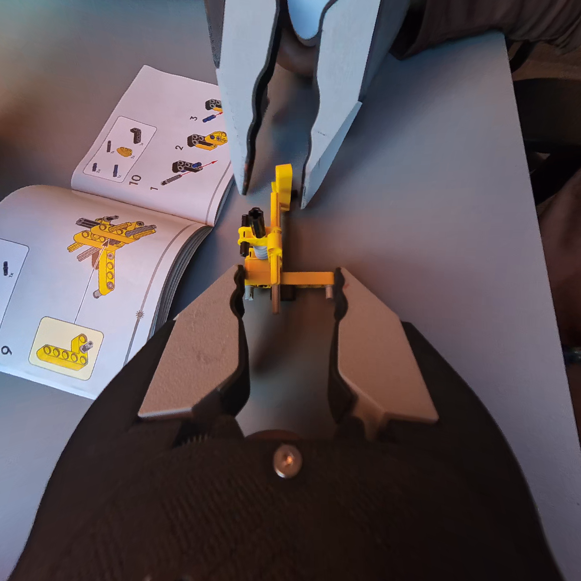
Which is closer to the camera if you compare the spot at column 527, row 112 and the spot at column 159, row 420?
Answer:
spot at column 159, row 420
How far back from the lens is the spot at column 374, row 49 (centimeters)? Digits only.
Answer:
11.9
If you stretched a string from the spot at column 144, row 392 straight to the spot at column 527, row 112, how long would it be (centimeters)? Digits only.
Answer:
41.4
